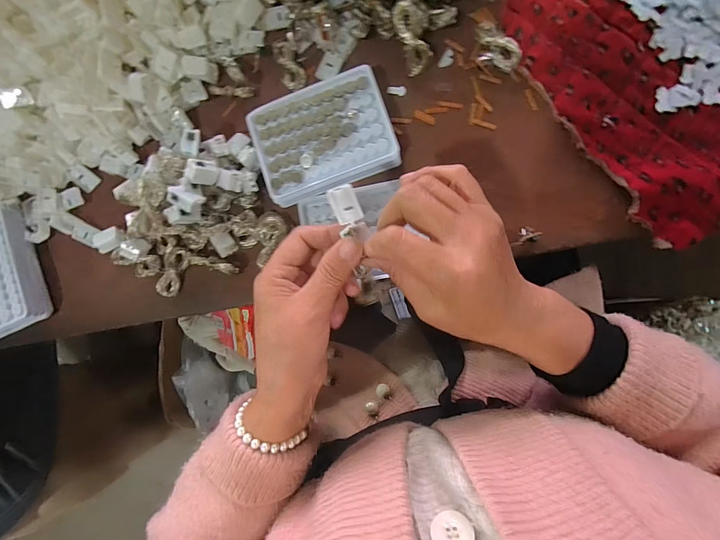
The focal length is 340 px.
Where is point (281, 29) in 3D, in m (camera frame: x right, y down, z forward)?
(-0.087, -0.265, 0.370)

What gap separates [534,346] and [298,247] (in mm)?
188

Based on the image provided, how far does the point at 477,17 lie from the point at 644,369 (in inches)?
13.90

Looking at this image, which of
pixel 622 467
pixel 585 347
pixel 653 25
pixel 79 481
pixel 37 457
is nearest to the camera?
pixel 622 467

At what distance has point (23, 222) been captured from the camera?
384 millimetres

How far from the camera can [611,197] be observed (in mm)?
312

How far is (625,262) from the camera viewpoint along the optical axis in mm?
600

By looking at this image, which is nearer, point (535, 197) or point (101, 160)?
point (535, 197)

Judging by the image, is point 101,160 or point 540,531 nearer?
point 540,531

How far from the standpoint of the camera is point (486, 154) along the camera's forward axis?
0.328 m

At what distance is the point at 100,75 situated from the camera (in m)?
0.330

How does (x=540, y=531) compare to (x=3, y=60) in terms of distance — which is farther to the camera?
(x=3, y=60)

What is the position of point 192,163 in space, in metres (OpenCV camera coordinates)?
(-0.154, -0.098, 0.310)

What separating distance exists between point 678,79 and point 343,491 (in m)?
0.451

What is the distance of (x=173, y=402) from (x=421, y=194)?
2.870 feet

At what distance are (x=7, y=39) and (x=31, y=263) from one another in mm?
224

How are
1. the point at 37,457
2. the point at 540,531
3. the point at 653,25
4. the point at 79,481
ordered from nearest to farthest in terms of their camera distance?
the point at 540,531 → the point at 653,25 → the point at 37,457 → the point at 79,481

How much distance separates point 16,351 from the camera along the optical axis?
1.921ft

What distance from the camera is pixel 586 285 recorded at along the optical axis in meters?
0.482

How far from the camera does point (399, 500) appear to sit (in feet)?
0.681

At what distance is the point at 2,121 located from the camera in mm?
366

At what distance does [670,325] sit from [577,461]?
0.816 meters

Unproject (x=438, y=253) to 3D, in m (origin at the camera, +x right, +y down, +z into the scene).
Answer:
(0.047, -0.010, 0.201)
